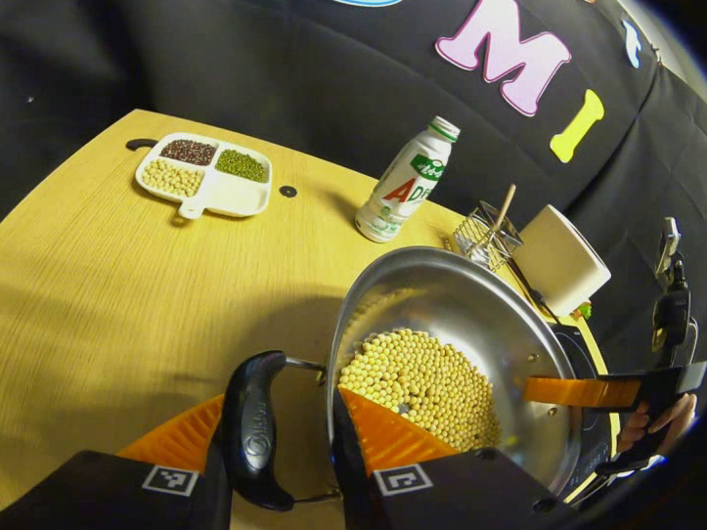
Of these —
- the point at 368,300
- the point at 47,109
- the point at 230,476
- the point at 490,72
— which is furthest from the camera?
the point at 490,72

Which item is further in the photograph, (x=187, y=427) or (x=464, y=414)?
(x=464, y=414)

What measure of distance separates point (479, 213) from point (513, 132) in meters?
0.39

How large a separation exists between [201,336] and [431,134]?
0.34 meters

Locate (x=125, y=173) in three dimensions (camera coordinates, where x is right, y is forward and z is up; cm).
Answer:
(-25.3, 27.1, 11.9)

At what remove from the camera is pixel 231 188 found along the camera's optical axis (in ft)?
1.06

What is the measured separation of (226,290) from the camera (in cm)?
24.9

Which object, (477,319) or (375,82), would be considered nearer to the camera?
(477,319)

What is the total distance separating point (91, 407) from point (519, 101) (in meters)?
0.94

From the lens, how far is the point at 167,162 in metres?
0.29

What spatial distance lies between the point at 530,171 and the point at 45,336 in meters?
1.06

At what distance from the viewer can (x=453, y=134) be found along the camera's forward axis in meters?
0.34

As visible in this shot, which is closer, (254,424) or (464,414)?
(254,424)

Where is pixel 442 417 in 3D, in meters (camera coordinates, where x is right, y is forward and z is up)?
(0.080, 0.224, -0.140)

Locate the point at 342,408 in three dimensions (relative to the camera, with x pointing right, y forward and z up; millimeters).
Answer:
(-2, 123, -70)

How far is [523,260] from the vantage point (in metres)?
0.64

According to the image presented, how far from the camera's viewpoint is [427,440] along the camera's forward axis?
0.322ft

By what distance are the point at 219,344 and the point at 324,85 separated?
52.1cm

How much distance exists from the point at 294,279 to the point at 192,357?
5.43 inches

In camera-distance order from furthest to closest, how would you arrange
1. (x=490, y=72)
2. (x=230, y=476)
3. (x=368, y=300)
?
(x=490, y=72) > (x=368, y=300) > (x=230, y=476)

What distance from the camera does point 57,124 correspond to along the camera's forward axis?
0.31m

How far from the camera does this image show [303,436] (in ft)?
0.61

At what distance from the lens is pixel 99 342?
0.15m
